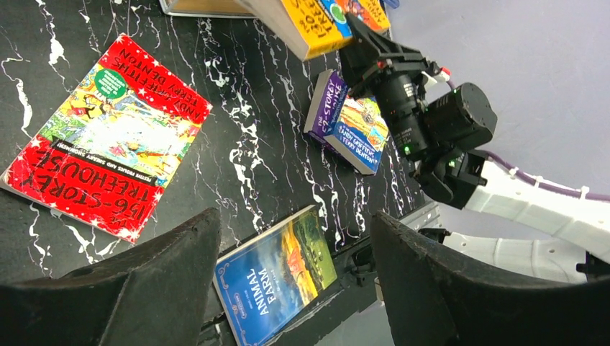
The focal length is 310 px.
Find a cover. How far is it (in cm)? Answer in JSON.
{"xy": [94, 167], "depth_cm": 31.3}
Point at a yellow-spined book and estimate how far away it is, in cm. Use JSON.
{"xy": [308, 21], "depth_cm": 36.5}
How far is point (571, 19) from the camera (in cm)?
60.0
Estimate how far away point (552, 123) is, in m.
0.653
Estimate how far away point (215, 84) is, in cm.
44.5
